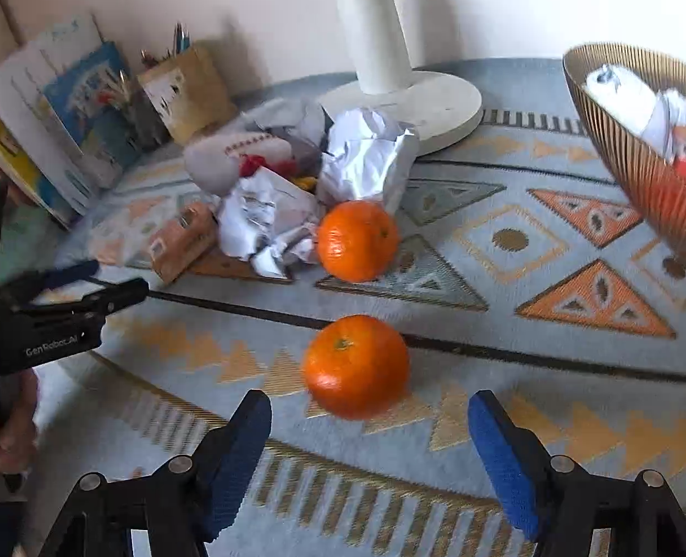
* **farther item, the spot at (140, 442) vs the spot at (630, 305):** the spot at (140, 442)
* **range to the spot at (169, 310):** 0.204 metres
* **the spot at (533, 342) distance from lens:** 0.124 metres
* **sensor-to-spot at (127, 531) distance:** 0.054 metres
* **viewer distance to the spot at (624, 356):** 0.105 metres
* **the spot at (387, 485) depth value:** 0.109 metres
